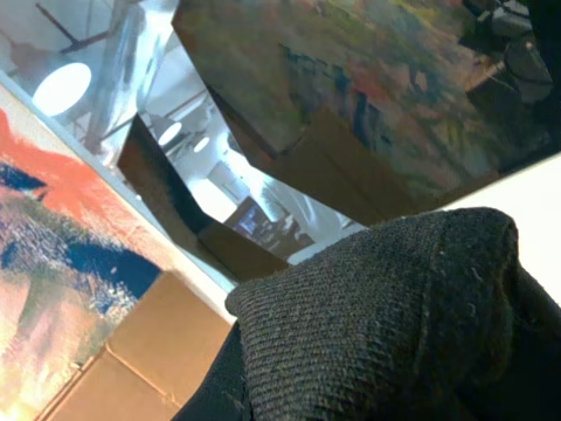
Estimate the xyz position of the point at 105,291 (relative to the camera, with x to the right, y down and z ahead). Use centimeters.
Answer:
(-38.9, 18.1, 83.6)

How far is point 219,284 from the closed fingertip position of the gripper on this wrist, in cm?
91.1

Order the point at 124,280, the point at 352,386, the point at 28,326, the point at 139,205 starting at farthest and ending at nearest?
1. the point at 139,205
2. the point at 124,280
3. the point at 28,326
4. the point at 352,386

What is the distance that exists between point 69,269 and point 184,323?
0.281m

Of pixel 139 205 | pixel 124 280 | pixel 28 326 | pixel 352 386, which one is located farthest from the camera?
pixel 139 205

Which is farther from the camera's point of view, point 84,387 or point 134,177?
point 134,177

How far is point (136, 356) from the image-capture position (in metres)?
0.817

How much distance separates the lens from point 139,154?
818 mm

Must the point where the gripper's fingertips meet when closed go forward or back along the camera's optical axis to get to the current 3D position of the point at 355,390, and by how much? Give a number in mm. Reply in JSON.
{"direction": "back", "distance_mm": 37}

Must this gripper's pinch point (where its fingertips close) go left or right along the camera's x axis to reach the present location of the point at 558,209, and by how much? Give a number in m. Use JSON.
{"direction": "right", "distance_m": 0.278}

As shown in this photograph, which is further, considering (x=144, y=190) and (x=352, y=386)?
(x=144, y=190)

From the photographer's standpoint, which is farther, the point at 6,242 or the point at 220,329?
the point at 220,329

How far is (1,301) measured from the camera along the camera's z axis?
73.6 centimetres

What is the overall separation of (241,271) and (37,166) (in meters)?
0.534

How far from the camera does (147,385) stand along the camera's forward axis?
0.808 m

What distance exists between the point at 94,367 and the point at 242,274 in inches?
14.69

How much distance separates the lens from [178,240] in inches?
37.80

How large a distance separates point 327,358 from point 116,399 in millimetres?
869

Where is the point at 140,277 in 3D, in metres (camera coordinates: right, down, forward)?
(-0.328, 0.158, 0.885)

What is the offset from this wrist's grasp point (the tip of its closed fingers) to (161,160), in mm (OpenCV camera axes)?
(-248, -139, 697)

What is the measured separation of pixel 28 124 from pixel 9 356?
0.523 metres

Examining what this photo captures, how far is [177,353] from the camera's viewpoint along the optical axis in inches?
33.83

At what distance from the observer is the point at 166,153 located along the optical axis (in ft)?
2.525

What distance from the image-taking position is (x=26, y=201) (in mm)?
823

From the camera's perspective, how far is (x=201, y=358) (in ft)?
2.900

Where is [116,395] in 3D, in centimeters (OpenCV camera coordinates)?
(-33.9, 38.2, 77.3)

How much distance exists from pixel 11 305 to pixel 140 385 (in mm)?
307
